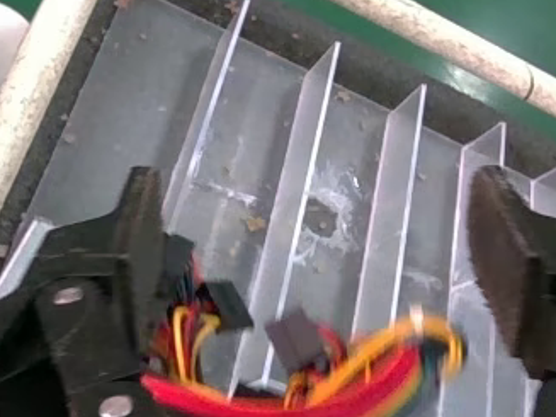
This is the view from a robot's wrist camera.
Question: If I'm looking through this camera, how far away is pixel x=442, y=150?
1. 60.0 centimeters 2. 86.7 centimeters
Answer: 1. 60.0 centimeters

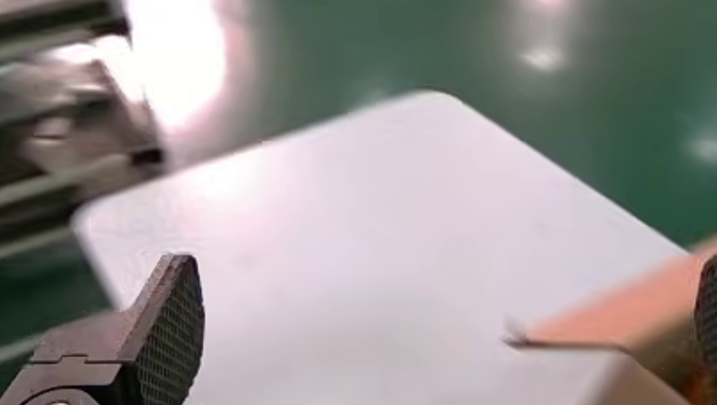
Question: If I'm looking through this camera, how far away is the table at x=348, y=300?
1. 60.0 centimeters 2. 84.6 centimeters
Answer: 2. 84.6 centimeters

